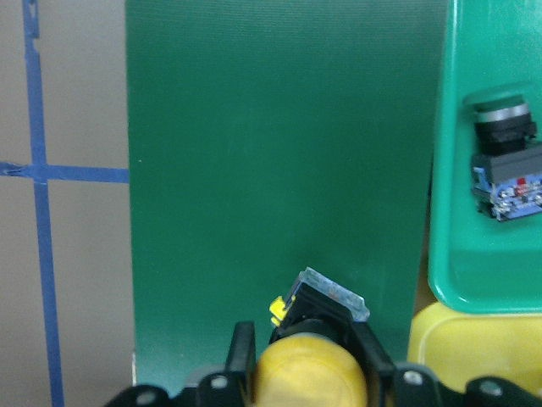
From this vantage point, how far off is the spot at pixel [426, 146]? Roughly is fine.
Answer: 191mm
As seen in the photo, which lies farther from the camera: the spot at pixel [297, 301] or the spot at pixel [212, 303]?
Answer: the spot at pixel [212, 303]
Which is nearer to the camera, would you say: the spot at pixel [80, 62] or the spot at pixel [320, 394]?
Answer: the spot at pixel [320, 394]
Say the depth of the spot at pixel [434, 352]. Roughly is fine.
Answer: 286mm
